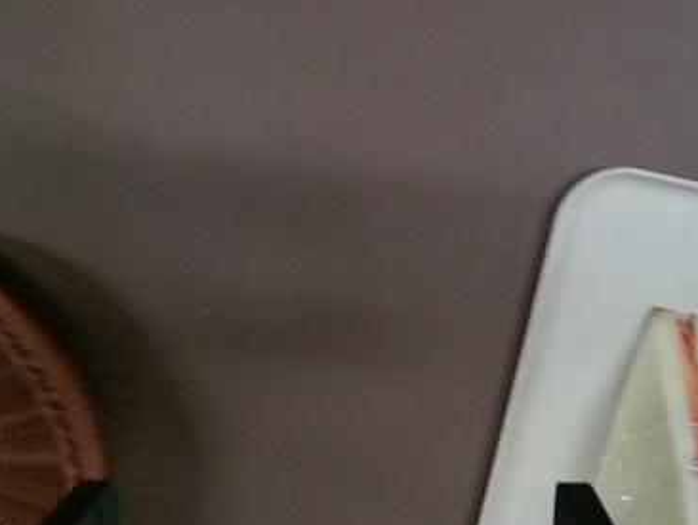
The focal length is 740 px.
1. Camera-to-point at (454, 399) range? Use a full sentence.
Along the camera's viewing axis, the point at (454, 399) is 407 mm out.
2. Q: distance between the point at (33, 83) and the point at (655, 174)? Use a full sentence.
A string stretched from the point at (33, 83) to the point at (655, 174) would measure 340 mm.
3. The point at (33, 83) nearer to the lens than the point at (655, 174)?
No.
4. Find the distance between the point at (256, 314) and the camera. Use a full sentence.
The estimated depth of the point at (256, 314) from the camera is 422 mm.
